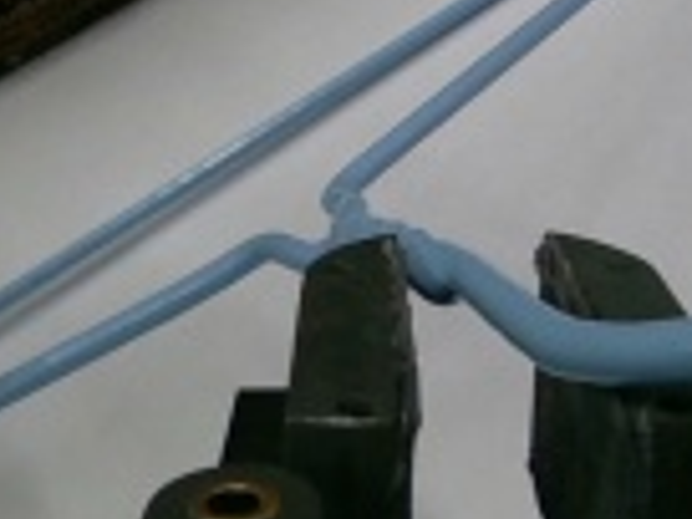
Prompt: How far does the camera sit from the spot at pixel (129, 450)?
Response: Roughly 0.198 meters

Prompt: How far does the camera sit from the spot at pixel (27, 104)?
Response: Roughly 0.288 meters

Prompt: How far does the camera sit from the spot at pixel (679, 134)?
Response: Roughly 0.210 meters

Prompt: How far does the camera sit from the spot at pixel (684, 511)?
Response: Roughly 0.075 meters

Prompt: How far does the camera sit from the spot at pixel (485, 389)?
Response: Roughly 0.183 meters

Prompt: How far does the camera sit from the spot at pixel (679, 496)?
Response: Roughly 0.075 meters

